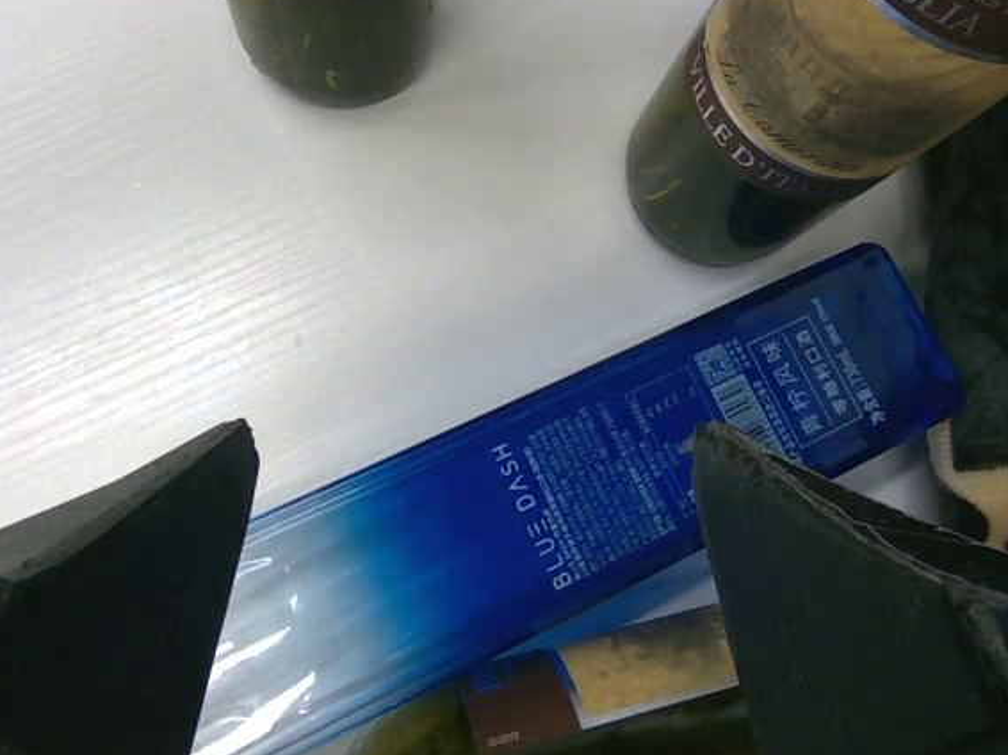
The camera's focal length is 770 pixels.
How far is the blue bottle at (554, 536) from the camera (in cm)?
20.7
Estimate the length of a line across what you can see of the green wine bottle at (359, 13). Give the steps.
True size ≈ 6.5 cm
Endpoints: (232, 13), (430, 13)
Size in the image = 430 - 232 = 198 px
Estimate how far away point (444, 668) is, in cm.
20.0
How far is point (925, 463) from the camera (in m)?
0.28
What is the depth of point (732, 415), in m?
0.22
